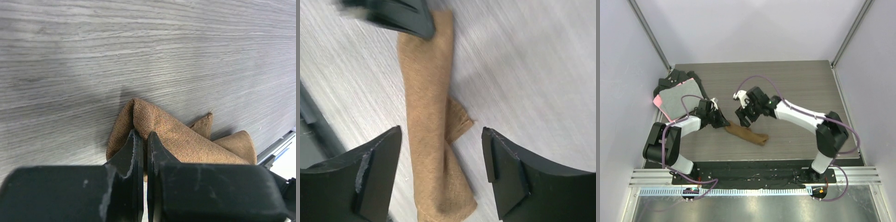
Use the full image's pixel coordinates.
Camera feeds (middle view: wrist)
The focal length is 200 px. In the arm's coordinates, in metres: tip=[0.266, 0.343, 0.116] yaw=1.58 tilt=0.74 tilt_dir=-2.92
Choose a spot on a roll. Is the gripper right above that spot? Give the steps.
Roll: pixel (427, 114)
Going straight down, the gripper lands at: (458, 111)
Error right in the image: about -0.032 m
Error up in the image: about -0.002 m
Image right, in the arm's axes = (cos(yaw), sin(yaw)) = (cos(1.58), sin(1.58)) = (-0.009, 1.000)
Image up, in the arm's axes = (-sin(yaw), cos(yaw)) = (-1.000, -0.009)
Move = error right * image right + error up * image up = -0.032 * (-0.009, 1.000) + (-0.002) * (-1.000, -0.009) = (0.002, -0.032) m
Target = tip + move = (0.266, 0.343) + (0.002, -0.032) = (0.268, 0.311) m
Distance to move = sqrt(0.002^2 + (-0.032)^2) = 0.032 m
Lined up (within 0.02 m)? 0.032 >= 0.02, so no
